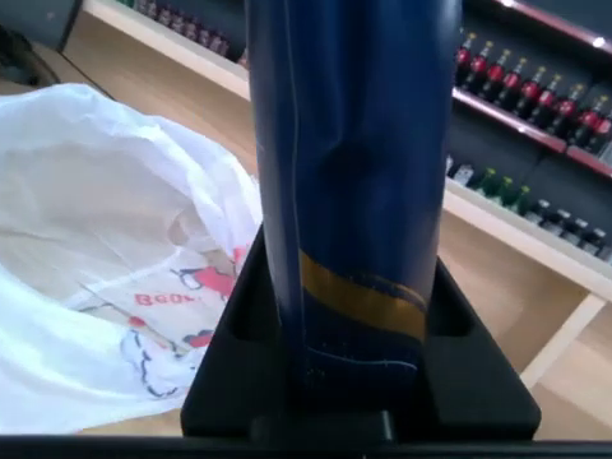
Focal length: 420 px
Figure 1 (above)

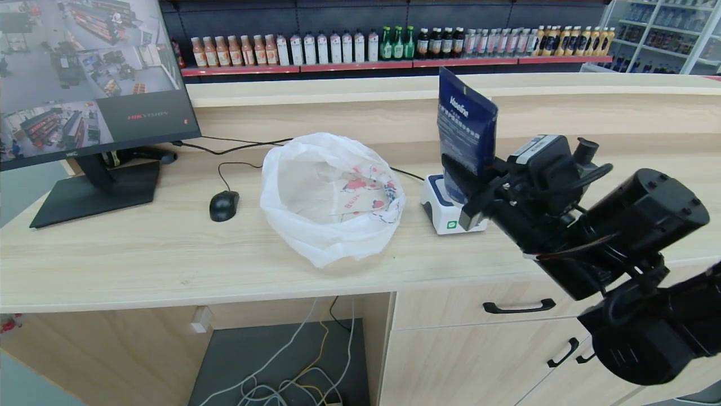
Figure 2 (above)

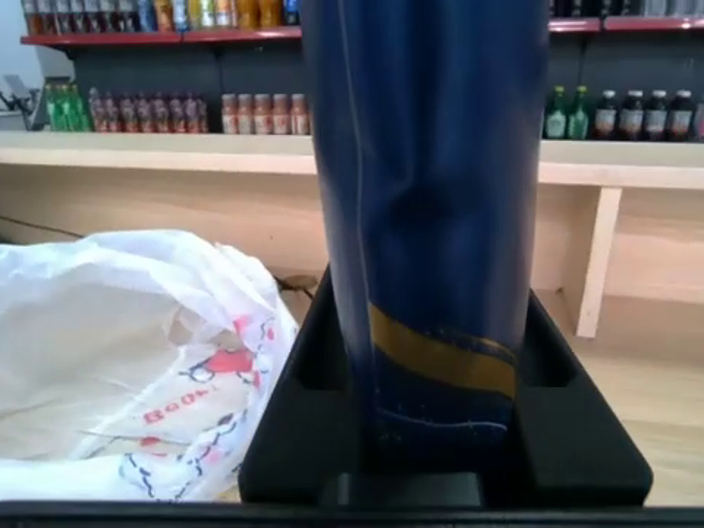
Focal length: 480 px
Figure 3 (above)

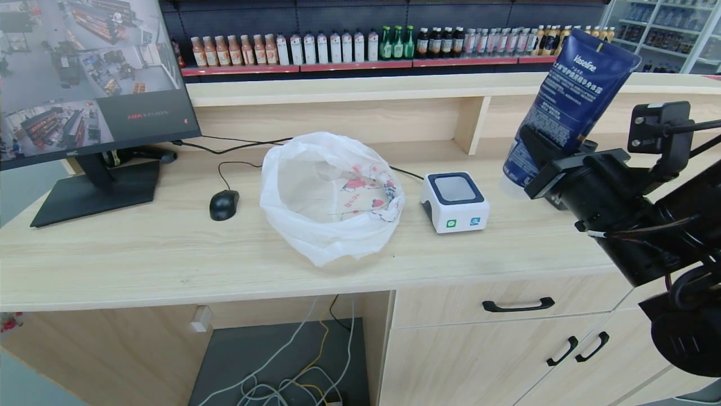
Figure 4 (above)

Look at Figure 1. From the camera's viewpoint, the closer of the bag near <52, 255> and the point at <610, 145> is the bag near <52, 255>.
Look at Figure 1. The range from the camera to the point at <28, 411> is 8.3 inches.
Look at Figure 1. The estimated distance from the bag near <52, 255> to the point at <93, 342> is 5.2 inches.
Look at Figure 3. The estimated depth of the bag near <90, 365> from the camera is 18.5 inches.
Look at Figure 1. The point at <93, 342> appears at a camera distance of 10.2 inches.
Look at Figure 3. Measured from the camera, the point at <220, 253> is 19.0 inches away.
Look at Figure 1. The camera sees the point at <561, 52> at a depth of 82.0 inches.
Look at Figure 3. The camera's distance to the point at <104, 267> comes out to 17.7 inches.
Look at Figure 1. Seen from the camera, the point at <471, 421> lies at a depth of 2.5 inches.
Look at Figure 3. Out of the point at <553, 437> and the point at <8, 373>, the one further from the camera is the point at <8, 373>.
